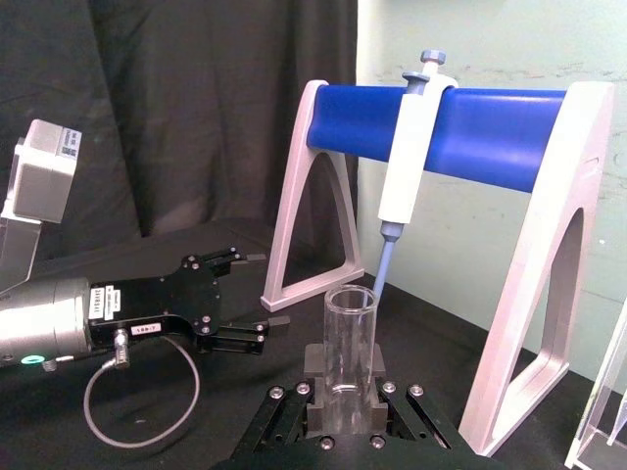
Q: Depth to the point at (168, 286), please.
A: Roughly 0.32 m.
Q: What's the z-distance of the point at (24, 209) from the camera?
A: Roughly 0.20 m.
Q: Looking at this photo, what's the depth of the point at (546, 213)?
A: Roughly 0.25 m.
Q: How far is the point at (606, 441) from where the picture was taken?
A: Roughly 0.29 m.
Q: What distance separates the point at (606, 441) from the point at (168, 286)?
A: Roughly 0.36 m.
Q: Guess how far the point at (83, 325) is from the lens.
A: Roughly 0.27 m.
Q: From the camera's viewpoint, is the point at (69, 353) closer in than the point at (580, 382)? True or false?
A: True.
